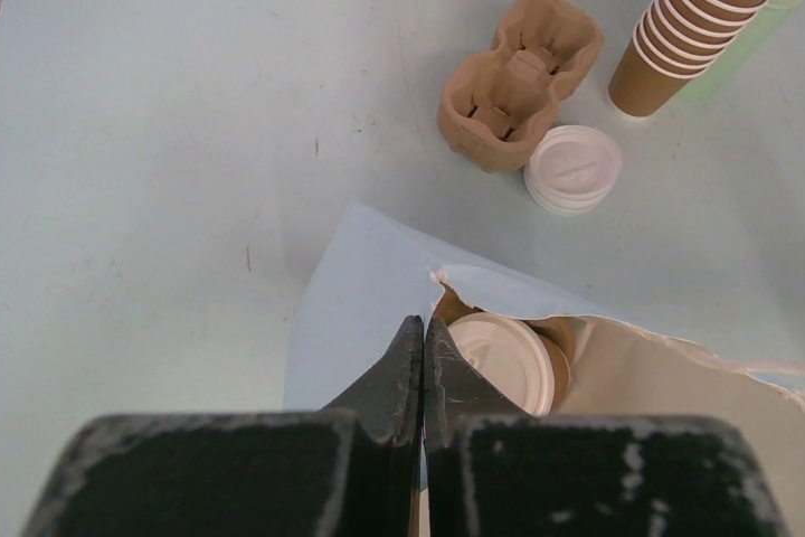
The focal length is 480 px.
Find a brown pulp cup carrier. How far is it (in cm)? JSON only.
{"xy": [508, 86], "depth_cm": 49.5}
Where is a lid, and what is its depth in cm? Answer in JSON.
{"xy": [574, 168], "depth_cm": 50.3}
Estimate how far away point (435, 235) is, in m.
0.490
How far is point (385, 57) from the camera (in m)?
0.562
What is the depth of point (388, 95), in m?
0.544
